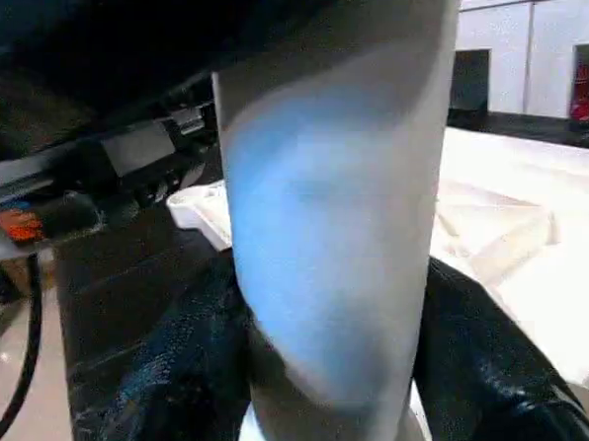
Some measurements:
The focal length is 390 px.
- Give me the range from the camera to the leg seen at <327, 236>. Use cm. A rough figure will do. Format: JSON
- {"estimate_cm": 7}
- Give me the range from the camera to the spot at pixel <475, 437>. Use cm. A rough figure will do. Format: JSON
- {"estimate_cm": 7}
- Give me the range from the camera to the spot at pixel <427, 128>. Use cm. A rough figure will do. Format: JSON
- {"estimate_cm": 6}
- Give me the range from the camera to the spot at pixel <343, 172>. Use cm. A rough figure will do. Format: JSON
- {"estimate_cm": 6}
